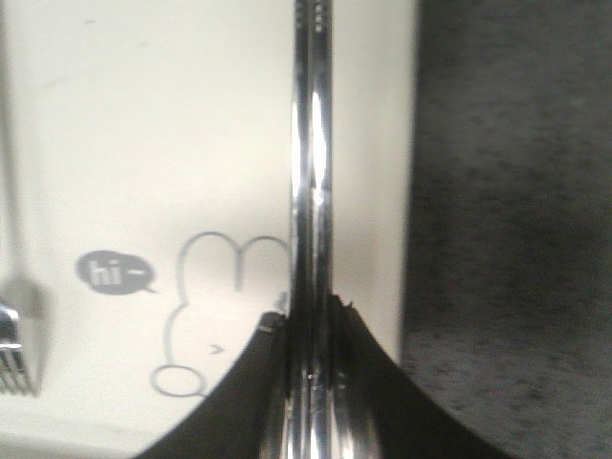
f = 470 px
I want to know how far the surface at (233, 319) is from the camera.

It's 7.5 inches away.

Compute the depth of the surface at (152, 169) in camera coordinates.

Maybe 7.3 inches.

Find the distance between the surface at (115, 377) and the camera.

Approximately 7.7 inches.

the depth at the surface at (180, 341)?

Around 7.6 inches.

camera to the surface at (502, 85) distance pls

I'd say 6.9 inches.

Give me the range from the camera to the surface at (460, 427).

Approximately 2.7 inches.

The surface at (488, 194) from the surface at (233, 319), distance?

4.3 inches or so.

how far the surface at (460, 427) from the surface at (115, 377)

Close to 6.6 inches.

